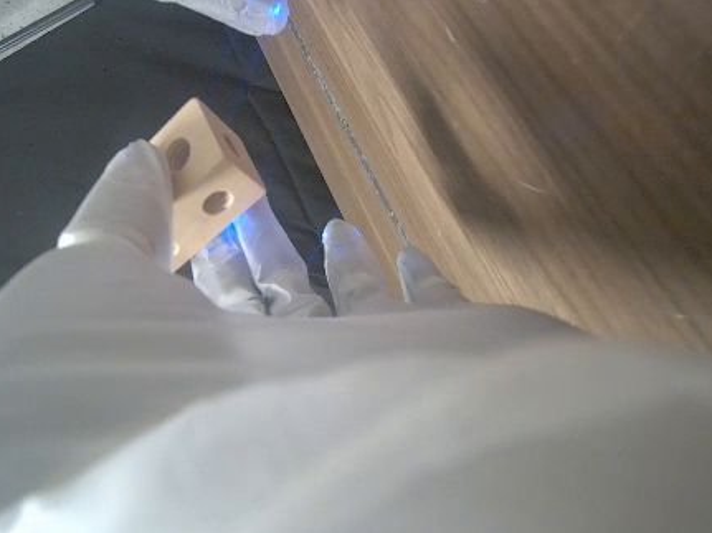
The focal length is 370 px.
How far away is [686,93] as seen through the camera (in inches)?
3.63

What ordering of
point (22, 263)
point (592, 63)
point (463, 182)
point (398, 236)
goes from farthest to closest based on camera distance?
point (22, 263), point (398, 236), point (463, 182), point (592, 63)

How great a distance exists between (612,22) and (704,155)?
0.03 meters

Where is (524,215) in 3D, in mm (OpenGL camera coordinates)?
(65, 19, -162)

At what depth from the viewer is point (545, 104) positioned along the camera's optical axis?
12.8cm

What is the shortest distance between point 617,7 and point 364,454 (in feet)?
0.35

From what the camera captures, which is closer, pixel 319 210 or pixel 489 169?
pixel 489 169

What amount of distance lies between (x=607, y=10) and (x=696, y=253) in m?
0.06

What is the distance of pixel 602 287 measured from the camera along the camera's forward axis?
0.462ft

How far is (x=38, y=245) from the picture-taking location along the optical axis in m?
0.60

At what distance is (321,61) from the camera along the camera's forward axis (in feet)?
1.12

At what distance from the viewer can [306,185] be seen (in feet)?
2.05

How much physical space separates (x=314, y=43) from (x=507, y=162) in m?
0.25

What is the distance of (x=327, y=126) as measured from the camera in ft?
1.41

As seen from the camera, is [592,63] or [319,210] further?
[319,210]

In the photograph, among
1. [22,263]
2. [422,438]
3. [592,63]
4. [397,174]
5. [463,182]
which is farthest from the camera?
[22,263]

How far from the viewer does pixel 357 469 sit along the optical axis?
46 mm

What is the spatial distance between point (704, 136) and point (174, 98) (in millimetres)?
765

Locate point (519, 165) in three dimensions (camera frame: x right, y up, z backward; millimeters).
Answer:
(59, 35, -153)

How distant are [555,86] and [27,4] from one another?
1.09 metres

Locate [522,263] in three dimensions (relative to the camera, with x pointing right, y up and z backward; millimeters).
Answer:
(71, 1, -179)

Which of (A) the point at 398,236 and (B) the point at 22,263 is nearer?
(A) the point at 398,236

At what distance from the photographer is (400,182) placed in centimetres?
28.5
